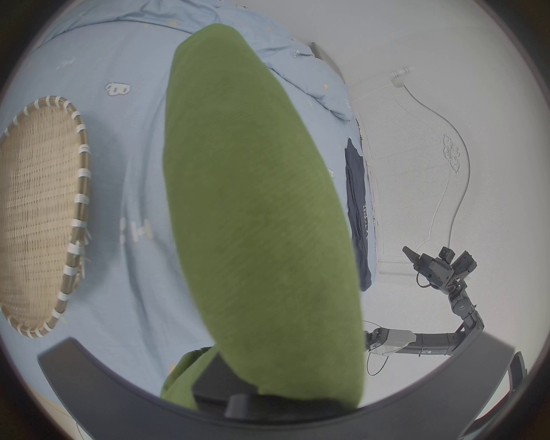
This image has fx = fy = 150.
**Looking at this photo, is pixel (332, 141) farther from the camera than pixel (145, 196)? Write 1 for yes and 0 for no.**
1

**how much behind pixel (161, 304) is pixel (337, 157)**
approximately 39.6 cm

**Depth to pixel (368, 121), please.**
approximately 83.0 cm

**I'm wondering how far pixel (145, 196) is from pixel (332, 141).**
approximately 64.3 cm

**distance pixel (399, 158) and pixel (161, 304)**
approximately 119.2 cm

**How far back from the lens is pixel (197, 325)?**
approximately 18.9 cm

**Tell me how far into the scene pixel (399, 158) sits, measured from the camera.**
approximately 70.8 cm

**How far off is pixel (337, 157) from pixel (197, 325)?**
approximately 68.4 cm

